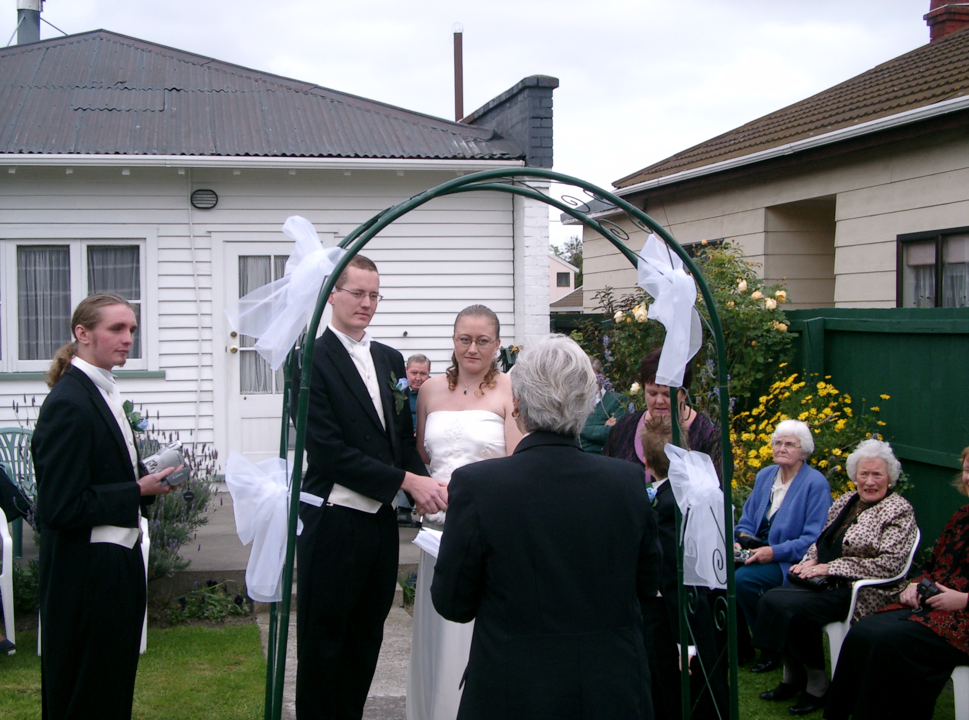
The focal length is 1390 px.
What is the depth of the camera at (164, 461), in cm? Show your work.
Edge pixels: (145, 468), (182, 445)
Real size ~ 13.3 cm
Size in pixels = sqrt((182 - 145)**2 + (468 - 445)**2) = 44 px
Depth = focal length * real size / size in pixels = 1390 * 13.3 / 44 = 420.2 cm
